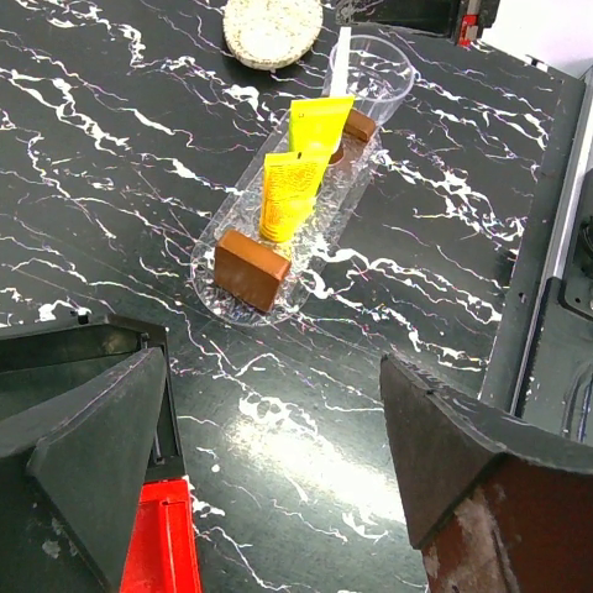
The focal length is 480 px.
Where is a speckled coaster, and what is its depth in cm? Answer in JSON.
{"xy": [269, 33], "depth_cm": 57.1}
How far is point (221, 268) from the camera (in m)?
0.41
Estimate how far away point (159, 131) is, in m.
0.50
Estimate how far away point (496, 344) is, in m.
0.48
